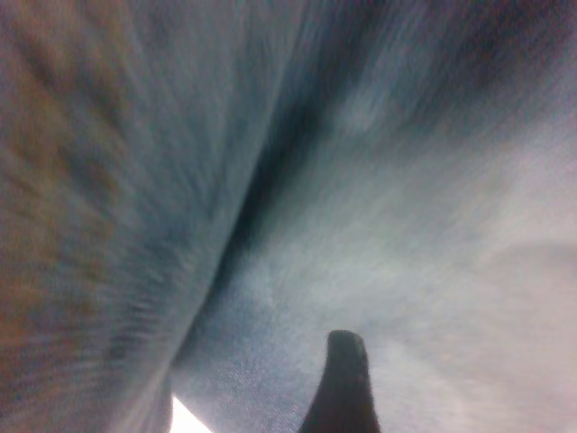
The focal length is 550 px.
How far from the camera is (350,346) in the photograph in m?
0.12

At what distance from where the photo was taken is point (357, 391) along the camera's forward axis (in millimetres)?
98

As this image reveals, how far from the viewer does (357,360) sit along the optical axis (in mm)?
109
